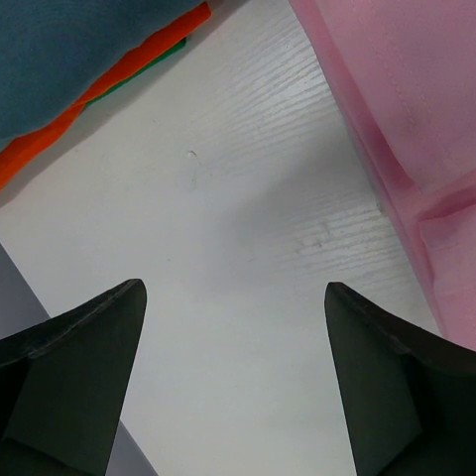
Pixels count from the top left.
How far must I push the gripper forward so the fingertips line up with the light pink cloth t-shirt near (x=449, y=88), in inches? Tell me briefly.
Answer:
The light pink cloth t-shirt is 2.6 inches ahead.
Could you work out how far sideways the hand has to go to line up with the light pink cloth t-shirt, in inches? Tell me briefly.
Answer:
3.4 inches to the right, more or less.
